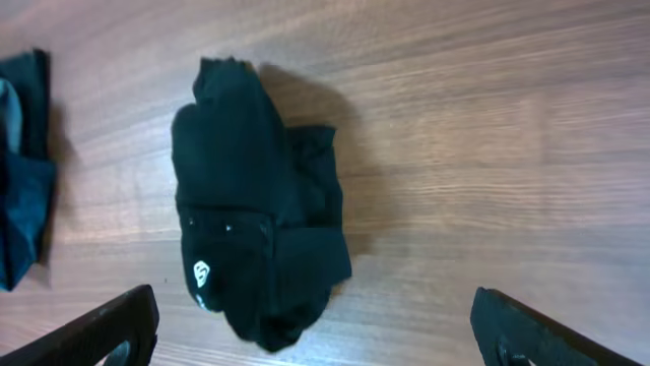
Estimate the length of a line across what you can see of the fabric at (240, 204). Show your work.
Physical span ≈ 15.1 cm
Endpoints: (179, 212), (341, 192)
Span in the image = √((341 − 179)² + (212 − 192)²) = 163 px
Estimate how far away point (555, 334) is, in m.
0.065
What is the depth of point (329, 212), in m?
0.287
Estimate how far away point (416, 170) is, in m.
0.281
